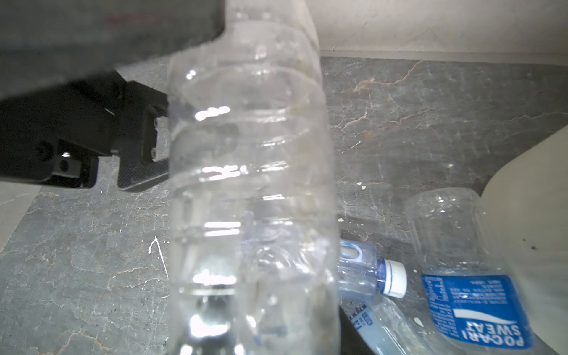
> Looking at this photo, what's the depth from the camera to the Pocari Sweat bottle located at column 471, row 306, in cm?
16.0
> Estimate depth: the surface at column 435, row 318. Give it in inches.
7.2
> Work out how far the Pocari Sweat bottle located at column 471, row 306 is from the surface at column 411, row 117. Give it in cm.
22.0
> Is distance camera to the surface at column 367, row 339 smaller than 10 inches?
yep
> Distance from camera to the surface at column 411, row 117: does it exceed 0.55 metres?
nope
